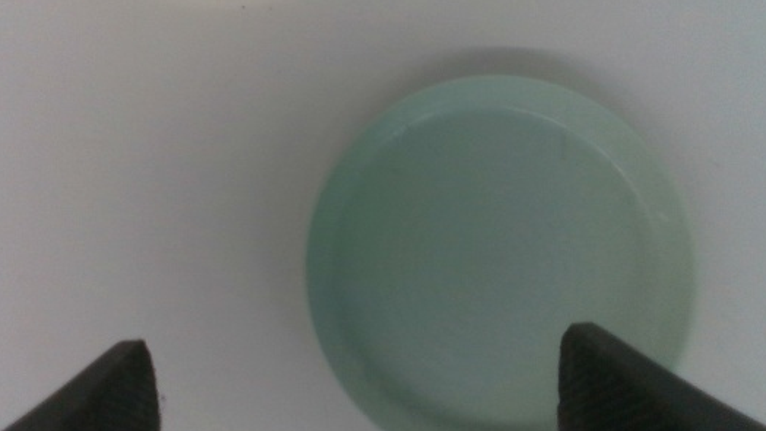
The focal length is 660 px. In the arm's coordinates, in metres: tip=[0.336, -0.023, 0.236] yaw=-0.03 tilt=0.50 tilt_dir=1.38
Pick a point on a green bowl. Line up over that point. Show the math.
Green bowl: pixel (357, 345)
Spot straight below the gripper: (317, 331)
Error right in the image ≈ 0.019 m
Error up in the image ≈ -0.007 m
Image right, in the arm's axes = (cos(yaw), sin(yaw)) = (cos(-0.03), sin(-0.03)) = (1.000, -0.030)
Image up, in the arm's axes = (-sin(yaw), cos(yaw)) = (0.030, 1.000)
Move = error right × image right + error up × image up = 0.019 × (1.000, -0.030) + (-0.007) × (0.030, 1.000) = (0.019, -0.008) m
Goal = tip + move = (0.336, -0.023) + (0.019, -0.008) = (0.355, -0.031) m
Distance to move = √(0.019² + (-0.008)²) = 0.021 m
Lined up before moving (within 0.02 m)? 0.021 ≥ 0.02, so no
